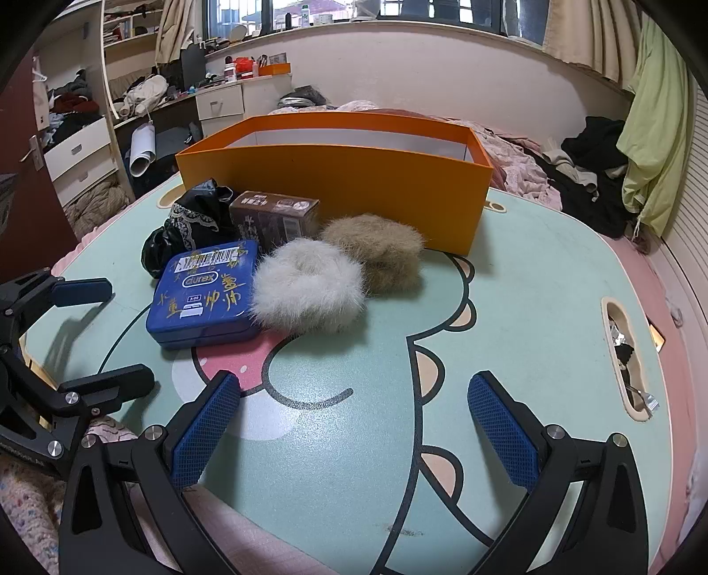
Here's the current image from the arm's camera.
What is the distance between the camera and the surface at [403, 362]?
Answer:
121 millimeters.
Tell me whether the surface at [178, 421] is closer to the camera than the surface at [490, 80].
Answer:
Yes.
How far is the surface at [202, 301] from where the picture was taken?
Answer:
119 millimeters.
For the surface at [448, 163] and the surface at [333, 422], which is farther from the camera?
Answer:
The surface at [448, 163].
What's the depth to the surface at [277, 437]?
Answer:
97 millimeters.
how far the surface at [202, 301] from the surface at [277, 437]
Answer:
73 millimeters.
